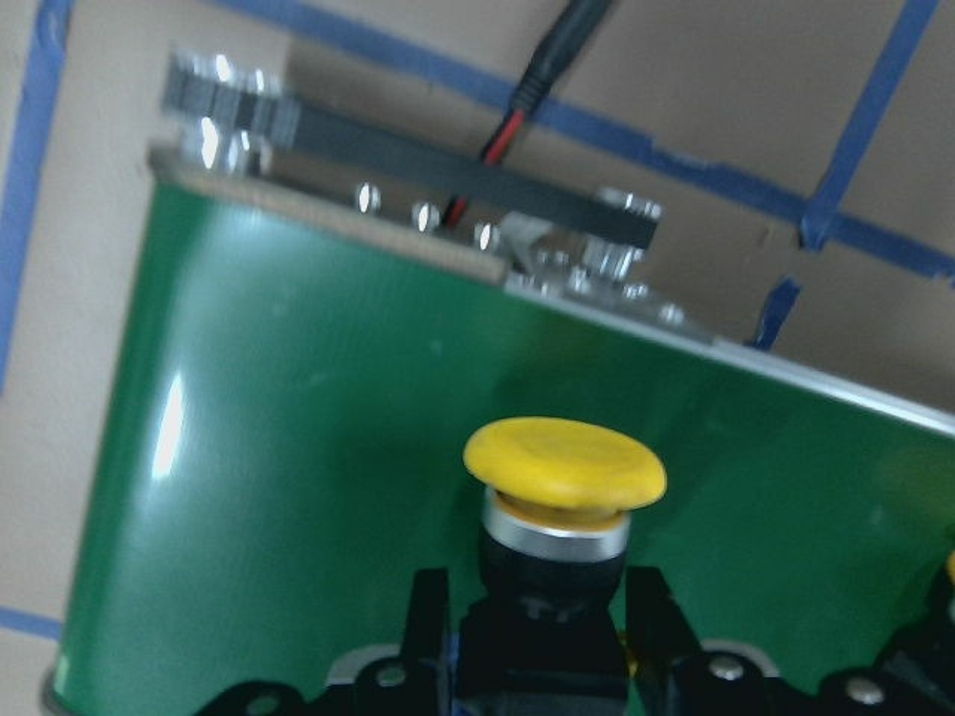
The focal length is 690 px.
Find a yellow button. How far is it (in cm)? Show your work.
Position in the image: (558, 463)
Edge pixels: (465, 444), (664, 484)
Apparent span = sqrt((664 - 465)^2 + (484 - 444)^2) = 203 px
Physical span: about 4.3 cm
Depth = focal length * physical span / apparent span = 690 * 4.3 / 203 = 14.6 cm
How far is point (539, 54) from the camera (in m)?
0.218
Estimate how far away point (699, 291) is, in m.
0.249
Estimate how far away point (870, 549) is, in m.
0.198
